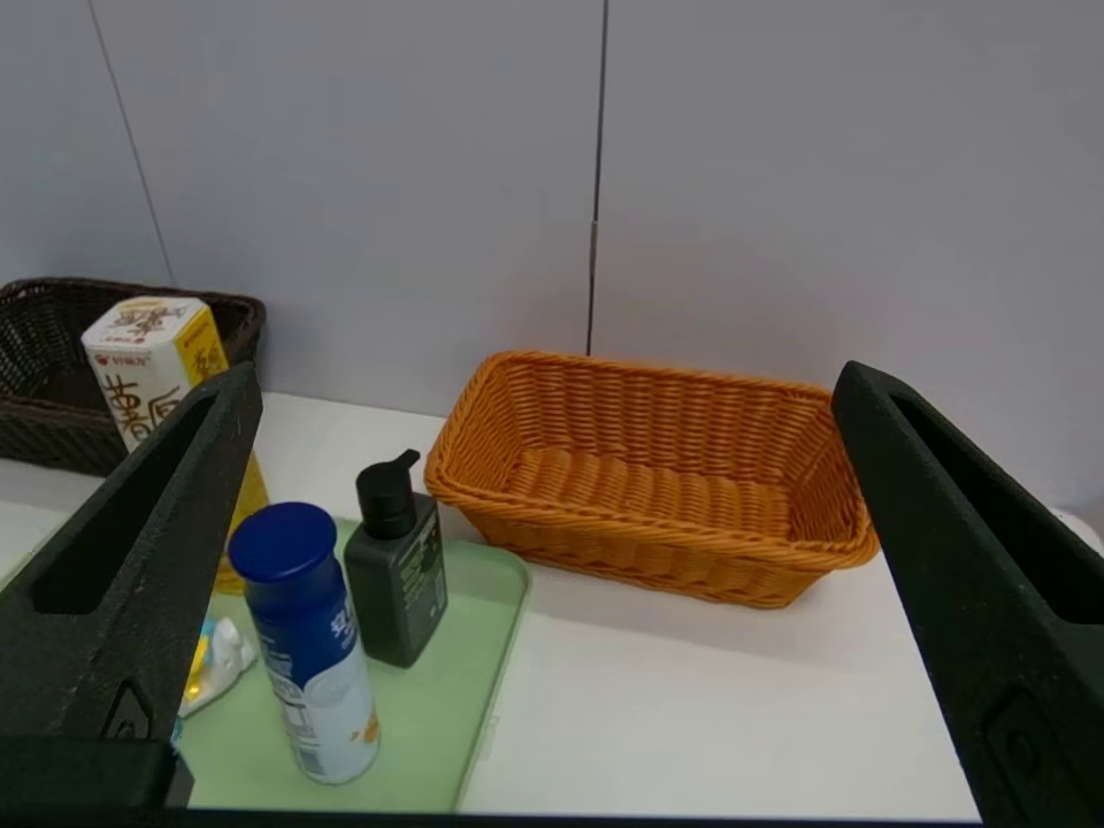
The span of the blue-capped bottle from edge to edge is 5 cm.
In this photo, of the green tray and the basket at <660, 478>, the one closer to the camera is the green tray.
